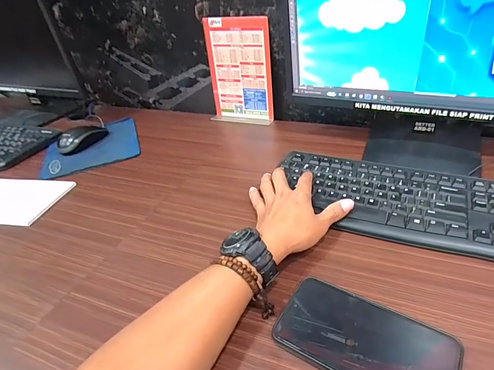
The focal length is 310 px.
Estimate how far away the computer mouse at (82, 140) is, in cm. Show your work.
Edges: (58, 151), (105, 127)
Real span ≈ 11.3 cm
Span in pixels = √((105 - 58)² + (151 - 127)²) = 53 px
Depth = focal length × real span / span in pixels = 310 × 11.3 / 53 = 66.1 cm
